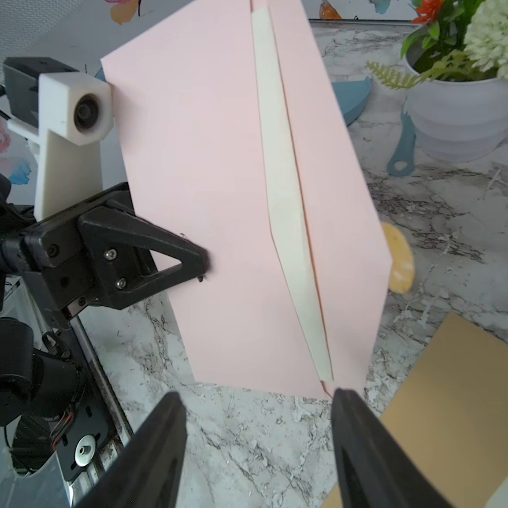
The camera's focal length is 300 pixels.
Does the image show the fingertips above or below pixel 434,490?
The fingertips appear above pixel 434,490 in the image.

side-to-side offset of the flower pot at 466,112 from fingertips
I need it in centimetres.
20.6cm to the right or so.

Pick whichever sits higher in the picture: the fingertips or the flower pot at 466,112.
The flower pot at 466,112 is higher in the picture.

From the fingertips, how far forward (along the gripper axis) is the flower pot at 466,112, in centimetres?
24.8cm in the pointing direction.

